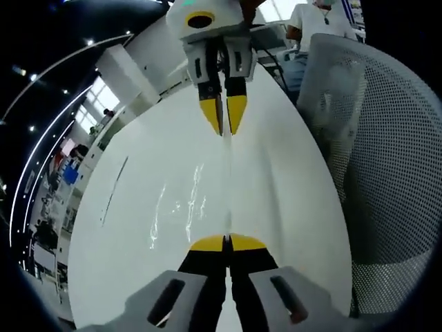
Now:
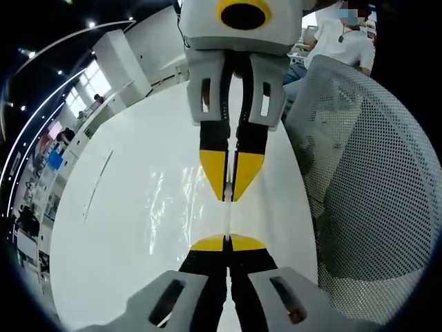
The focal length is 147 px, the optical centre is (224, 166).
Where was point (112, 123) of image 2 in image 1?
[123, 133]
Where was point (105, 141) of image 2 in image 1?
[118, 150]
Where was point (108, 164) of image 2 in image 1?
[122, 171]
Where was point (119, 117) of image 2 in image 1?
[130, 126]
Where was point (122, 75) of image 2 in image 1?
[129, 88]
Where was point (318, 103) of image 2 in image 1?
[324, 82]
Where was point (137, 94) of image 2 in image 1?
[147, 104]
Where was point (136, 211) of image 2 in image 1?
[151, 213]
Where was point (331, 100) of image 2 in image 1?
[335, 77]
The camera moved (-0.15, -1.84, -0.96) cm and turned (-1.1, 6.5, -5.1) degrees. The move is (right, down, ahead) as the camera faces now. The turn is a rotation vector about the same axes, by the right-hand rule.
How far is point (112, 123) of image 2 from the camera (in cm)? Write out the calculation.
Same point in image 1: (123, 133)
Lens distortion: too large to triangulate
Depth by eye ~ 71.6 cm
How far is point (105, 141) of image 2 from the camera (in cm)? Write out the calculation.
Same point in image 1: (118, 150)
Lens distortion: too large to triangulate
Depth by eye ~ 56.5 cm
